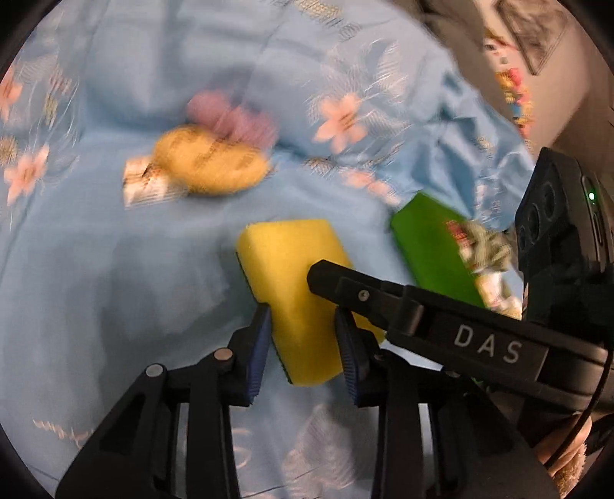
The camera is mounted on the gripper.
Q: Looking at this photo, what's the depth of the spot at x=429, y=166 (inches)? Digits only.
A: 18.0
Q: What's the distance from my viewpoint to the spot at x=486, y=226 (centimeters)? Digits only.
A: 65.1
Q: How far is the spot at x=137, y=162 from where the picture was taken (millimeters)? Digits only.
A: 188
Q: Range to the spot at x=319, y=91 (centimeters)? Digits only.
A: 25.9
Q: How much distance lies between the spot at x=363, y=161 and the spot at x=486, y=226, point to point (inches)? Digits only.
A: 23.6
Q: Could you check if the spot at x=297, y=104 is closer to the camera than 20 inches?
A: Yes.
